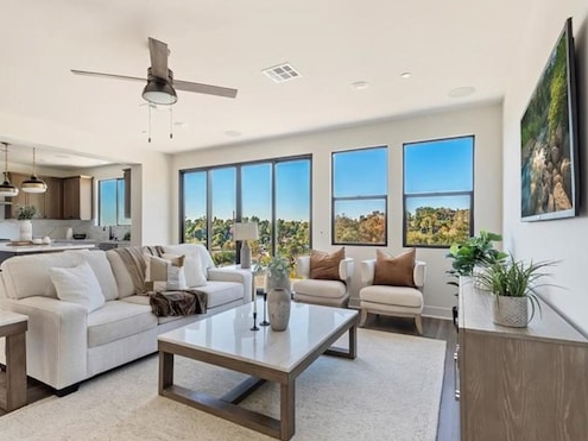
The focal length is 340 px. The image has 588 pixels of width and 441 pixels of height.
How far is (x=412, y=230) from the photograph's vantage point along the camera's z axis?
16.0ft

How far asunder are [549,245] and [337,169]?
3.70 meters

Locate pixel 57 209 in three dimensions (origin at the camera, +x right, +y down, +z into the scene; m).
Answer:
(-5.93, -0.27, 8.28)

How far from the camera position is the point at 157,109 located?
14.6 feet

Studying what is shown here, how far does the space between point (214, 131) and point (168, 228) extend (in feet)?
8.72

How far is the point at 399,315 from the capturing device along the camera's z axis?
3.94 meters

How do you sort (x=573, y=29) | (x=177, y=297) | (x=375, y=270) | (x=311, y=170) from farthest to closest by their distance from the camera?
(x=311, y=170) > (x=375, y=270) > (x=177, y=297) > (x=573, y=29)

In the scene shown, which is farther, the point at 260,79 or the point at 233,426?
the point at 260,79

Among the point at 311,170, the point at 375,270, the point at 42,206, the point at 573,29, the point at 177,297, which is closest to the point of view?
the point at 573,29

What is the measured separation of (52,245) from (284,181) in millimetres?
4581

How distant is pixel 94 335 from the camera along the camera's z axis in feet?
8.38

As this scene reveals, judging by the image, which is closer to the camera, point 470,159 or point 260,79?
point 260,79

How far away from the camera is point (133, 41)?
8.78 ft

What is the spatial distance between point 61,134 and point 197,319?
147 inches

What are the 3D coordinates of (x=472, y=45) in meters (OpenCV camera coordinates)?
(1.49, -1.47, 2.91)

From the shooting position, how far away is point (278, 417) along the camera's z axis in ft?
7.29

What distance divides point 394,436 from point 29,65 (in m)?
4.23

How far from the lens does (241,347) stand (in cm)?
224

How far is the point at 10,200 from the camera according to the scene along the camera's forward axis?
289 inches

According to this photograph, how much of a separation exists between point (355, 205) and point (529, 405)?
161 inches

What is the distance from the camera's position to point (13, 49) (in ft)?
9.07

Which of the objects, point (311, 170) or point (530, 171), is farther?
point (311, 170)

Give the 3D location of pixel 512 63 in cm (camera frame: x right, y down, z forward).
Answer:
(200, -144, 319)
